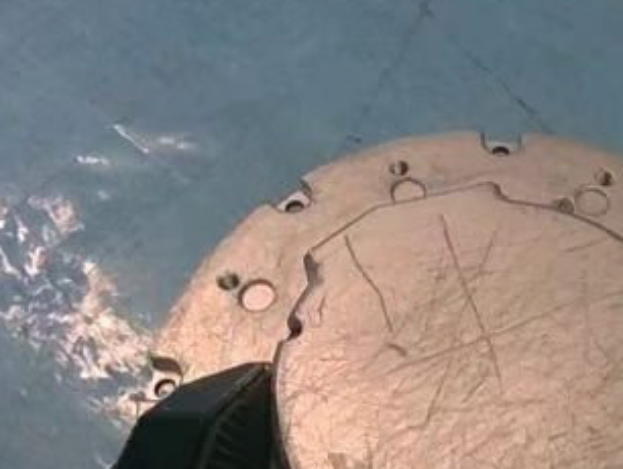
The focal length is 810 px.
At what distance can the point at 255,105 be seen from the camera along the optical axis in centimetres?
20.1

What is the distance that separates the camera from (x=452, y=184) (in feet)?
0.394

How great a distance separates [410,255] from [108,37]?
5.34 inches

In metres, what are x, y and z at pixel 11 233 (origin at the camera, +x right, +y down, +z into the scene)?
(-0.067, 0.000, 0.189)

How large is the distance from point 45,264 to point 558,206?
0.387 feet

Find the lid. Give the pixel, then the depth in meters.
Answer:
(493, 398), 0.094 meters

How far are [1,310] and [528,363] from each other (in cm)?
12.6

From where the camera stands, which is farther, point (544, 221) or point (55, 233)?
point (55, 233)

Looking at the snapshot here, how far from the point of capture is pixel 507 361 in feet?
0.315

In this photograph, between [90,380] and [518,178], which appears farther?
[90,380]

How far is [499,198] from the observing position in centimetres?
11.1

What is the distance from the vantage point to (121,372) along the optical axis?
0.557 ft

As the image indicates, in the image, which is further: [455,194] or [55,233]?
[55,233]

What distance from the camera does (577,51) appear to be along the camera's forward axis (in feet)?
0.665

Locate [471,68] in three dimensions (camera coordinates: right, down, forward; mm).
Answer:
(40, -42, 202)

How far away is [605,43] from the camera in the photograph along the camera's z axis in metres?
0.203

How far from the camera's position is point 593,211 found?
0.114 m
